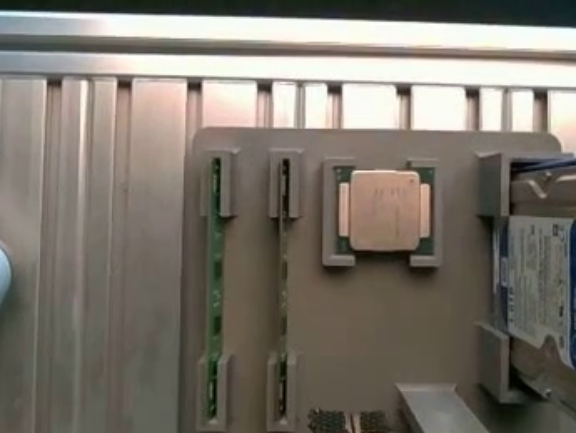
- Measure how far the hard drive at x=573, y=303 and the ram at x=284, y=303 are from each other. In centimetres, please. Leave out the unit.
= 15.7
- How far away does the hard drive at x=573, y=303 sit from the point where this was shot? In centimetres, please. Leave out the unit.
= 25.8
- does the camera sit more than 60 cm from the ram at x=284, y=303
(yes/no)
= no
